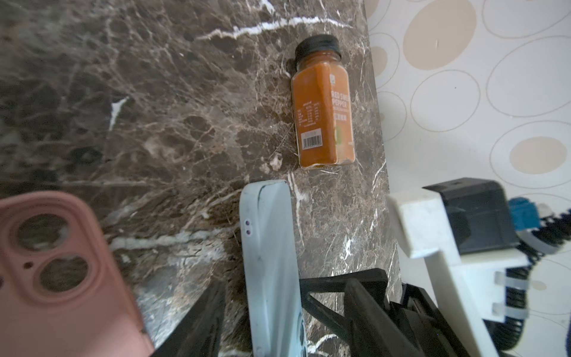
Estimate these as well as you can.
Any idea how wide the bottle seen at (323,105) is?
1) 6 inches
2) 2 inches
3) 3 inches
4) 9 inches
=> 2
